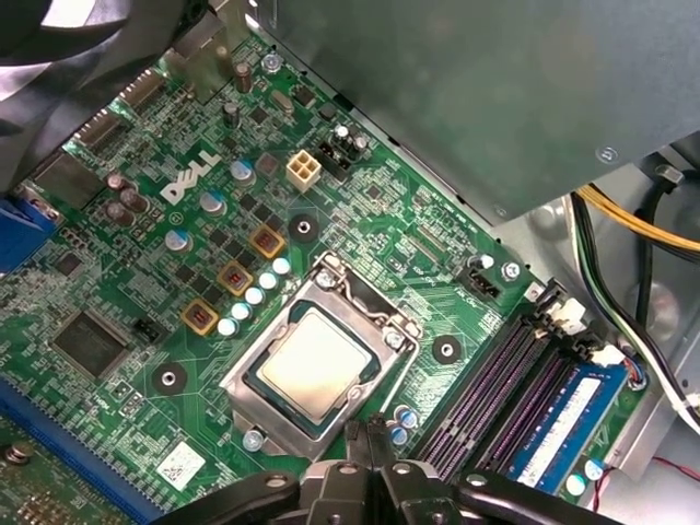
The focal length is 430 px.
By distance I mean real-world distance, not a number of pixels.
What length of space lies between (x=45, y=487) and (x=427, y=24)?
17.8 cm

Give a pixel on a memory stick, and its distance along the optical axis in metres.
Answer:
[569,420], 0.158 metres

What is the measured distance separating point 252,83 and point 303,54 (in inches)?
1.07

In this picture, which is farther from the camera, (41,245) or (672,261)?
(672,261)

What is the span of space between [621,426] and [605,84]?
14.7 cm

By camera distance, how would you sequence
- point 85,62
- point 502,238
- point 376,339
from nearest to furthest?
point 85,62, point 376,339, point 502,238

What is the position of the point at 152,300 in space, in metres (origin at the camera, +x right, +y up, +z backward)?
(-0.075, -0.012, -0.163)

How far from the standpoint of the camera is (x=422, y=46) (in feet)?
0.454

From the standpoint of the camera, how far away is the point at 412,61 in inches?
5.81

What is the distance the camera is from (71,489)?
0.132 meters

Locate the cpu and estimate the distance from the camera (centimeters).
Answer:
(318, 362), 16.3 centimeters

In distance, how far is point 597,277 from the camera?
0.181 metres

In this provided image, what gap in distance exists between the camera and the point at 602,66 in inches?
4.08

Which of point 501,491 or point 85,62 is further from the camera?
point 85,62

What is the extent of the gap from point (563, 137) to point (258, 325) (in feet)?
0.400

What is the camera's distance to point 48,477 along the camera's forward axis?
0.129m

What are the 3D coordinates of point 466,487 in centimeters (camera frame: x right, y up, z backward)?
(2.6, -5.0, -9.8)

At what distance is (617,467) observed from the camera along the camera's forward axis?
0.186 metres

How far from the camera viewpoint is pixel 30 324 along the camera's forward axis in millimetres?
156
